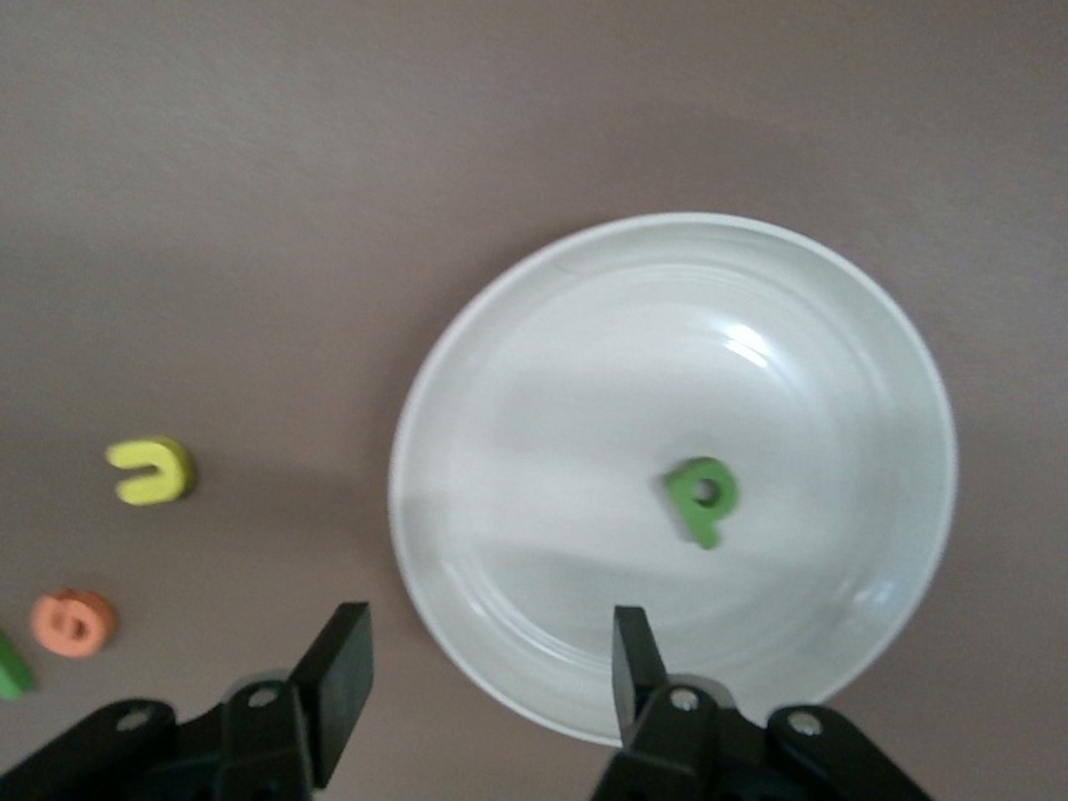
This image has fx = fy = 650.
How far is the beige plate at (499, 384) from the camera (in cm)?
22.5
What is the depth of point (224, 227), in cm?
23.0
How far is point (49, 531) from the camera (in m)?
0.251
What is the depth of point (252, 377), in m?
0.240
